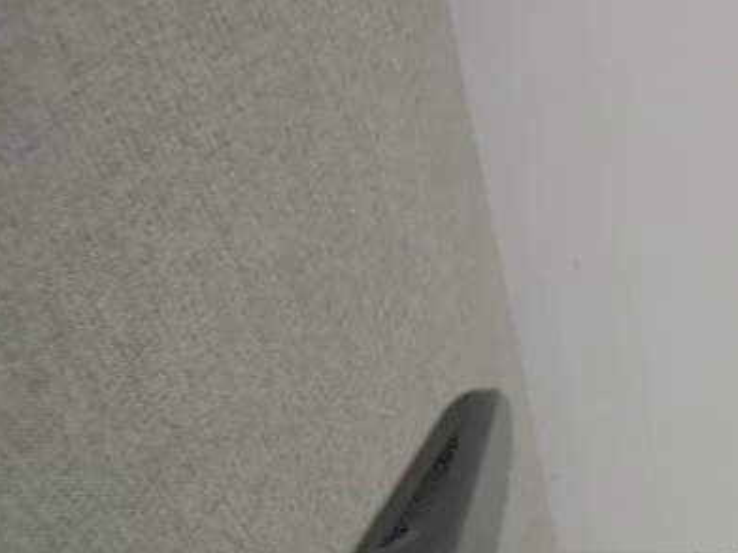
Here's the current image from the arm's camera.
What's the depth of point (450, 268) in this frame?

36.6cm.

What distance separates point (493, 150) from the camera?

61.4cm.

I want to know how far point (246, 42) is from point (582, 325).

49.1cm.

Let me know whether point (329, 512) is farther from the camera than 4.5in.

Yes.

